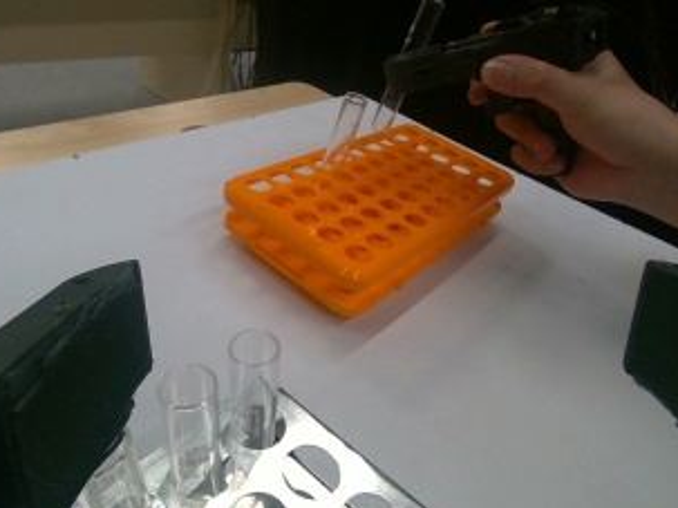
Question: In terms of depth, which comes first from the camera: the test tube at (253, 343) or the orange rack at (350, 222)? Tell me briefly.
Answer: Looks like the test tube.

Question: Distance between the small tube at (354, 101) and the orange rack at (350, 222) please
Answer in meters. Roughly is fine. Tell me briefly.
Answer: It's about 0.08 meters.

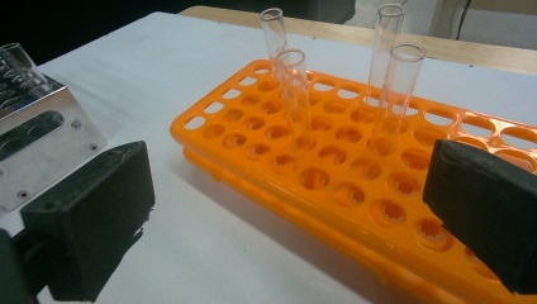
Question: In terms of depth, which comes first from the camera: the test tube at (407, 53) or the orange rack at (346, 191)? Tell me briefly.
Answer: Looks like the test tube.

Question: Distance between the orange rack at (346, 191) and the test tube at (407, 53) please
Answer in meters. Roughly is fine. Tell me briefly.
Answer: It's about 0.08 meters.

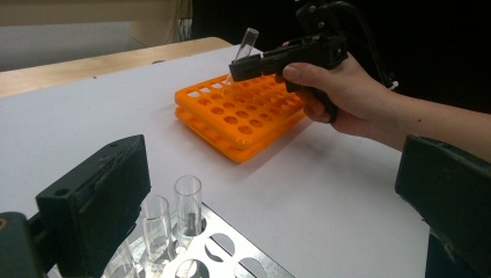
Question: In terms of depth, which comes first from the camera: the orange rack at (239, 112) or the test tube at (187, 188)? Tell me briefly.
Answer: Looks like the test tube.

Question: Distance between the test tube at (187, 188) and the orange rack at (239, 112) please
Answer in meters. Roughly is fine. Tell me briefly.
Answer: It's about 0.19 meters.

